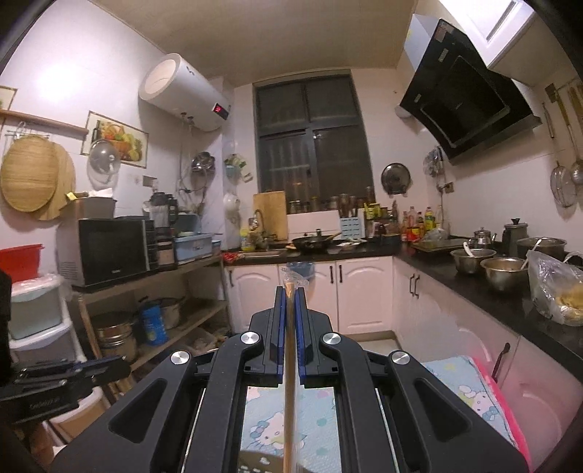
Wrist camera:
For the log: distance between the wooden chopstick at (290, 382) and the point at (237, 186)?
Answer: Approximately 221 centimeters.
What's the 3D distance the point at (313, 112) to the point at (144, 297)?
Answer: About 231 centimeters, straight-line.
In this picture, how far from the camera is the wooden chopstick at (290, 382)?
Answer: Around 11 centimeters.
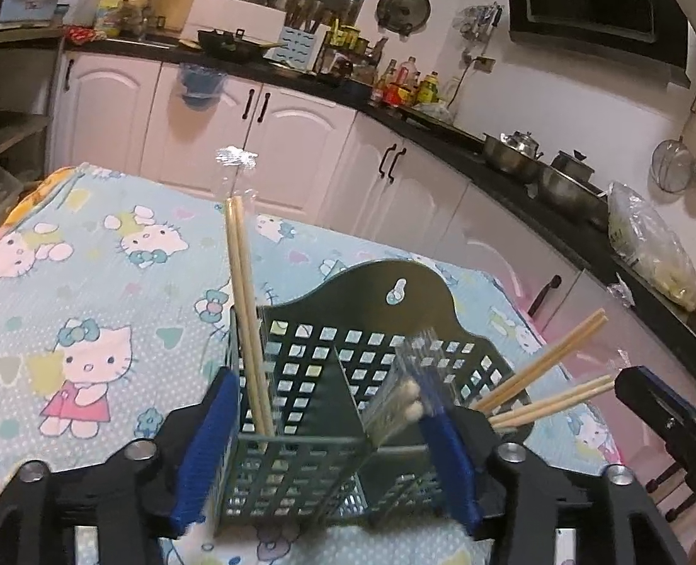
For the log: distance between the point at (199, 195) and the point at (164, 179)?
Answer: Approximately 17 centimeters.
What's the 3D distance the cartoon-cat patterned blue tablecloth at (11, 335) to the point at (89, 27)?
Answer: About 191 centimeters, straight-line.
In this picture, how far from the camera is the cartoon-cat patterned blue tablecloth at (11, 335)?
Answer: Around 22 centimeters.
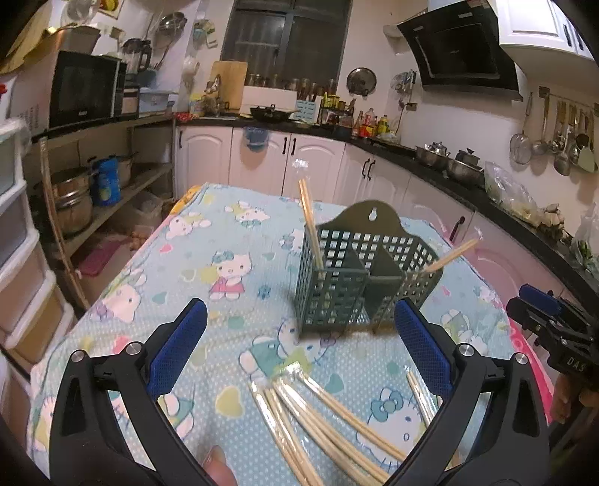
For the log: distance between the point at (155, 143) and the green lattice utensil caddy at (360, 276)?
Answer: Approximately 169 centimeters.
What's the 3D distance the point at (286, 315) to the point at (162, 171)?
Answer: About 138 centimeters, straight-line.
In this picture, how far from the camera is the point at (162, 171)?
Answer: Around 124 centimeters.
